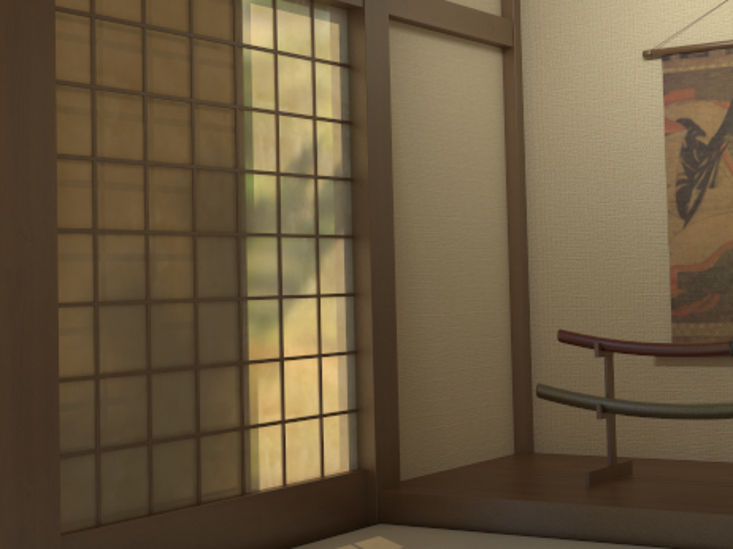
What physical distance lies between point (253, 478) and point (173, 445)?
48 cm

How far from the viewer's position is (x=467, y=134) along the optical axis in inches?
273

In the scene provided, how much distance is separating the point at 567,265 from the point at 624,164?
1.96 feet

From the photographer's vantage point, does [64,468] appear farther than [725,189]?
No

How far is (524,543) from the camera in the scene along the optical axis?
5.47 m

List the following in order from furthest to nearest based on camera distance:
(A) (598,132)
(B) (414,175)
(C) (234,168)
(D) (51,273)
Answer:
1. (A) (598,132)
2. (B) (414,175)
3. (C) (234,168)
4. (D) (51,273)

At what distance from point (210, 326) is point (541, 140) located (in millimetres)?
2536

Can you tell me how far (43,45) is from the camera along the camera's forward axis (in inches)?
180

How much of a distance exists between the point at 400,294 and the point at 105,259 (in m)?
1.83

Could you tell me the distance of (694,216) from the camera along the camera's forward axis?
6.73 metres

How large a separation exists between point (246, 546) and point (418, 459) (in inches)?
50.3

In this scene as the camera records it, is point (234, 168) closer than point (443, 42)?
Yes

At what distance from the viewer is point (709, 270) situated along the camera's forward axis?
6.68 m

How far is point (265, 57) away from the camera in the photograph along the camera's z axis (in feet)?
18.6

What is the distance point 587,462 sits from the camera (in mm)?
6803

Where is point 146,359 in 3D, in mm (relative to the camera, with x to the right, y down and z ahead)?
(-784, 301, 5076)

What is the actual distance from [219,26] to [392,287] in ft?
4.78

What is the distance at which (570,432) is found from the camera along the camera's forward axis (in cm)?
714

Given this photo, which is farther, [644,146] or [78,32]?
[644,146]

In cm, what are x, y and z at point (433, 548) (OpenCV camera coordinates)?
(26, 104, 544)

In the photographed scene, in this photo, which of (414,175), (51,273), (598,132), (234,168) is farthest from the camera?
(598,132)

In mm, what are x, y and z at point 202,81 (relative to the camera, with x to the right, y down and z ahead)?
(-625, -735, 5348)

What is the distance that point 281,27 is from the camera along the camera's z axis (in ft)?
18.9
